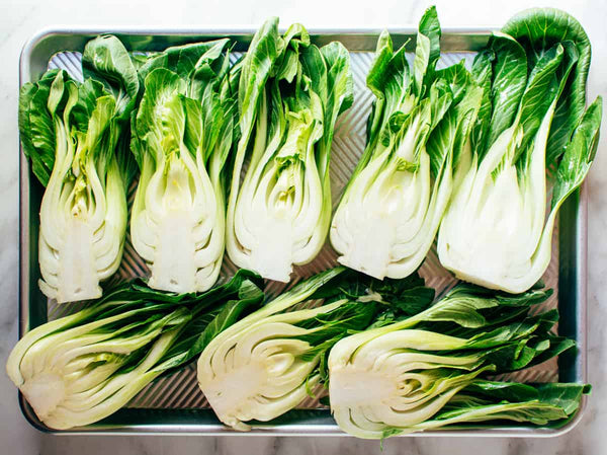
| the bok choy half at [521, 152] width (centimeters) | 9.3 |
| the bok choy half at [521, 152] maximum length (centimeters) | 22.0 |
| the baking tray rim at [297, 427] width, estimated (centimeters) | 48.1 |
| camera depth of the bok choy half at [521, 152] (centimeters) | 65.4 |
